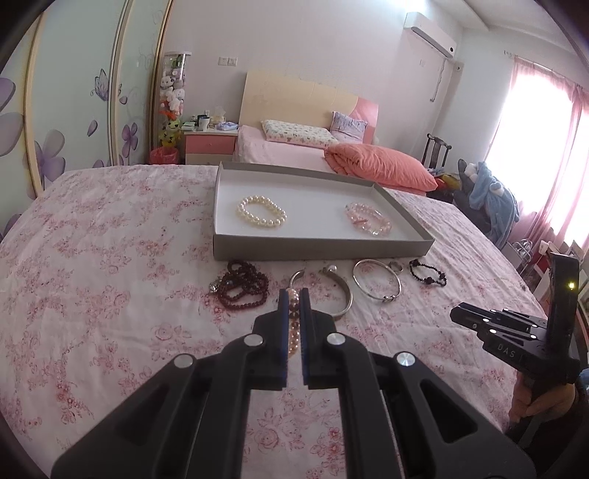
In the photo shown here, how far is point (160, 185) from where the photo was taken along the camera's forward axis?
327 mm

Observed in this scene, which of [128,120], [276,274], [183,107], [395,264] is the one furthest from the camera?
[183,107]

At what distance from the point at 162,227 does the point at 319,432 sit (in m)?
0.275

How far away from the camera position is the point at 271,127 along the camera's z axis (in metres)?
1.728

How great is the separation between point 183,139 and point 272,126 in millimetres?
801

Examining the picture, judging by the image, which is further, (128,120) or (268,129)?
(268,129)

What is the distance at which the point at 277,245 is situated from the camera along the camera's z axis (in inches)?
9.29

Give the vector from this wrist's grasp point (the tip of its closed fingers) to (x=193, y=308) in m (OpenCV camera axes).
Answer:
(-0.088, 0.026, 0.050)

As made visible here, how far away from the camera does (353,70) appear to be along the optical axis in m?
1.840

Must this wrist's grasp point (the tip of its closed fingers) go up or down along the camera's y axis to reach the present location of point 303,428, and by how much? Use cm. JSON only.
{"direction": "down", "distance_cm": 10.0}

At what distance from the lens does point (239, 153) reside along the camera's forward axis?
1.538 metres

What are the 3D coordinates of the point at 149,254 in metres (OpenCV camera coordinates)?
(-0.159, 0.015, 0.212)

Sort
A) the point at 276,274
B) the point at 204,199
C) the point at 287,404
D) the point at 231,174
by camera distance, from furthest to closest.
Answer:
1. the point at 231,174
2. the point at 204,199
3. the point at 276,274
4. the point at 287,404

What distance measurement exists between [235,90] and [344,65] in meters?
1.154

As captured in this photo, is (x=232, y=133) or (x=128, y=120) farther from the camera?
(x=232, y=133)

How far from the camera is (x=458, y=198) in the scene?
5.751 feet

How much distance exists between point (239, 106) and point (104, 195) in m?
2.014

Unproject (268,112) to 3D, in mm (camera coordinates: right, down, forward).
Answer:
(-236, -1222, 1905)

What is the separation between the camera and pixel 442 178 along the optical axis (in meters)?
2.025

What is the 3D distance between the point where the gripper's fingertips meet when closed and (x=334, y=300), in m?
0.109

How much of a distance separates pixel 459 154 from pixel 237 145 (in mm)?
2664

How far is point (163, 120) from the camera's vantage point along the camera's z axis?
1.588m

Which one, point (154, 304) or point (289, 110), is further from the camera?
point (289, 110)

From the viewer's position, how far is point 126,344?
0.131 metres

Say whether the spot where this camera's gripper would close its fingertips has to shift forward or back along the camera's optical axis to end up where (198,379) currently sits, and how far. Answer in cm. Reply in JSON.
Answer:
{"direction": "back", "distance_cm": 7.3}

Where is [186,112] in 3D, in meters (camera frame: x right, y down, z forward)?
(-1.021, -1.222, 1.738)

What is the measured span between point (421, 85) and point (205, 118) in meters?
2.615
